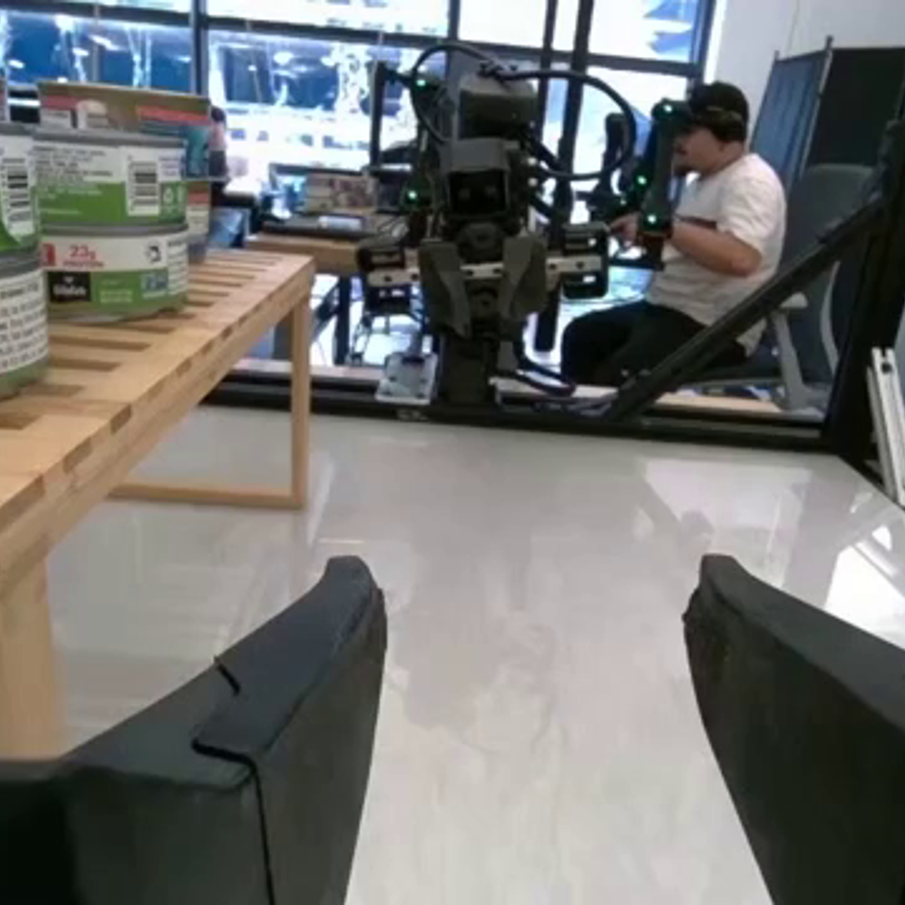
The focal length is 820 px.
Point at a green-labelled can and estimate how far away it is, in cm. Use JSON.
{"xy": [111, 184], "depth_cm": 30.5}
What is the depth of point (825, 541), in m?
0.508
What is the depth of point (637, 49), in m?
2.909
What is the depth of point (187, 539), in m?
0.438
